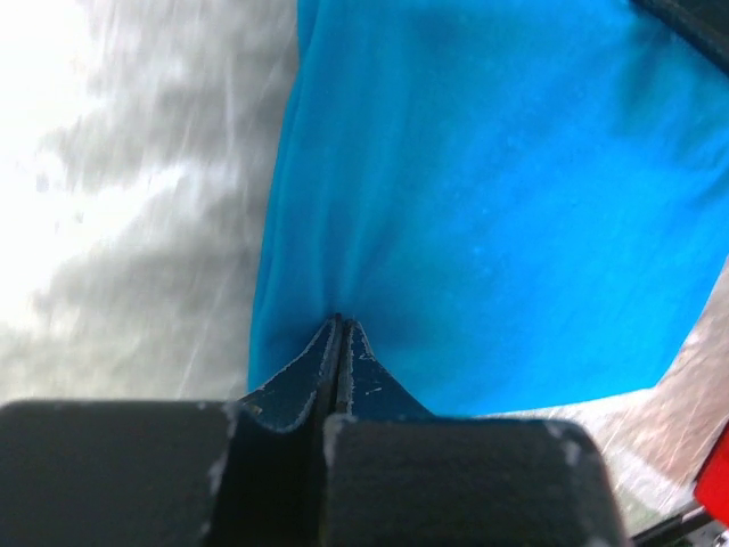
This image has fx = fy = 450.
the surface at x=492, y=234 distance from lens	6.6 inches.
the surface at x=317, y=68 distance from lens	4.6 inches.
the surface at x=328, y=248 depth from viewpoint	5.6 inches.
the surface at x=116, y=161 depth (from camera)	4.3 inches.
